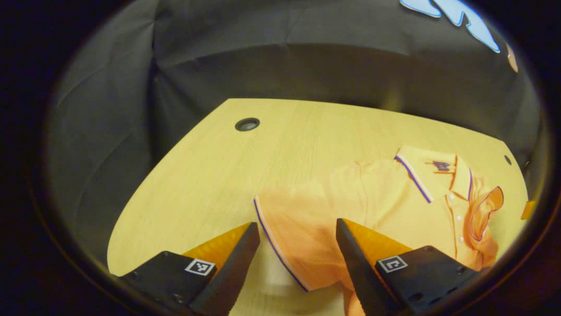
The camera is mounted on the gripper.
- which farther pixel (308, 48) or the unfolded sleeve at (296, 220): pixel (308, 48)
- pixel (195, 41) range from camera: 398mm
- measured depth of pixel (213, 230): 190mm
